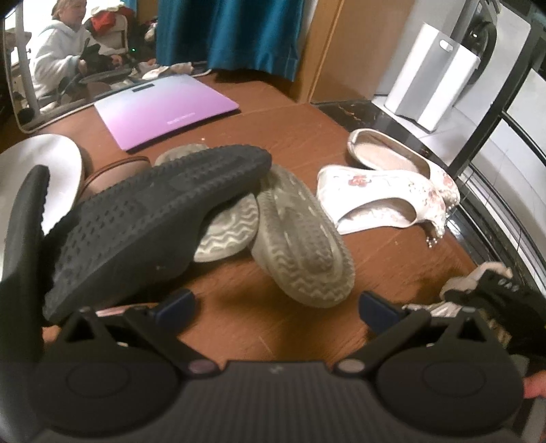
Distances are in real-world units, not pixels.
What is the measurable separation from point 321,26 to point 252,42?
0.571 ft

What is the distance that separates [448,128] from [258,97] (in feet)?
2.790

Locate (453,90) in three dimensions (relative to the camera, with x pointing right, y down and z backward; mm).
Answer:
(548, -433, -539)

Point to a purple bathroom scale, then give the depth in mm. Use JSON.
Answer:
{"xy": [164, 109], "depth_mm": 429}

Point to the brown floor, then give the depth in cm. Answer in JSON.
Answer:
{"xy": [290, 112], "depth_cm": 53.1}

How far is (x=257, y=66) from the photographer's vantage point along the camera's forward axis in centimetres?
54.5

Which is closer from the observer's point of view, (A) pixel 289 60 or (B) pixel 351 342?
(B) pixel 351 342

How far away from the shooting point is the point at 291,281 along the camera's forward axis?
188mm

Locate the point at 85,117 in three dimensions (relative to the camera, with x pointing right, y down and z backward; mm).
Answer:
(-423, -256, -404)

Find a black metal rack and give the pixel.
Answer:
(491,112)

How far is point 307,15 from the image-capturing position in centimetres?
41.4

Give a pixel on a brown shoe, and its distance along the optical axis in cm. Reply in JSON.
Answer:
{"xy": [113, 174], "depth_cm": 24.6}

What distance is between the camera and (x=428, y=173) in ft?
1.190

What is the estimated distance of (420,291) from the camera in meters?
0.324

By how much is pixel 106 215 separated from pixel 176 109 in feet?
1.182

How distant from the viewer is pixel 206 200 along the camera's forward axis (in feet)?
0.685

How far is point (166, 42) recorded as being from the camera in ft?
1.451

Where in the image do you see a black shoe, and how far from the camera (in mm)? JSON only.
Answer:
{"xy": [154, 225], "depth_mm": 173}

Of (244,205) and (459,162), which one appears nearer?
(244,205)

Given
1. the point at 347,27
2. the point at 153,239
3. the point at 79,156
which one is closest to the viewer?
the point at 153,239

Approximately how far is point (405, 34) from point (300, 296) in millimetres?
821

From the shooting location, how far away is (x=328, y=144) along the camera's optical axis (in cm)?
48.4
